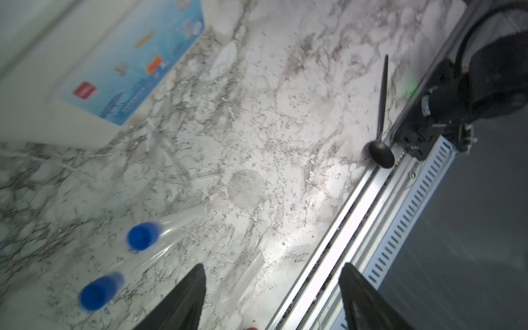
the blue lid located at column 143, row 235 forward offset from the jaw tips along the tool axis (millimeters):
27
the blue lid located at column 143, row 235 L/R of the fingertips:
left
